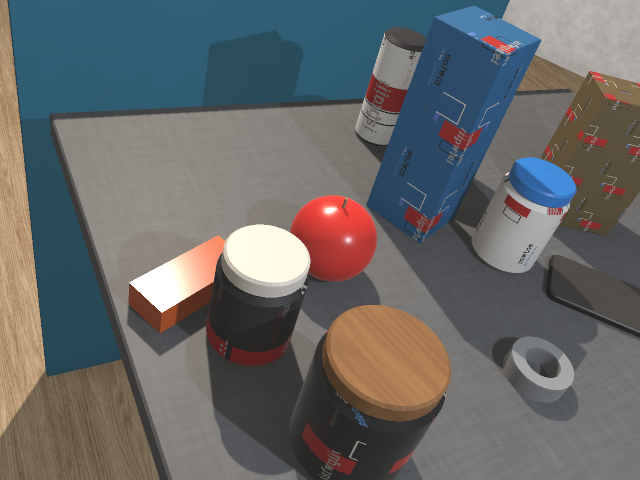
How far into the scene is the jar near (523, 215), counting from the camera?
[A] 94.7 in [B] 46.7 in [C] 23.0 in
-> C
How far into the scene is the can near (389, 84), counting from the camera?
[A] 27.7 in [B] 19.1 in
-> A
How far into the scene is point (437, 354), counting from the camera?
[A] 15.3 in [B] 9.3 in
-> A
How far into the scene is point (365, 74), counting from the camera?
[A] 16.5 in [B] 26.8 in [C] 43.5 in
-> C
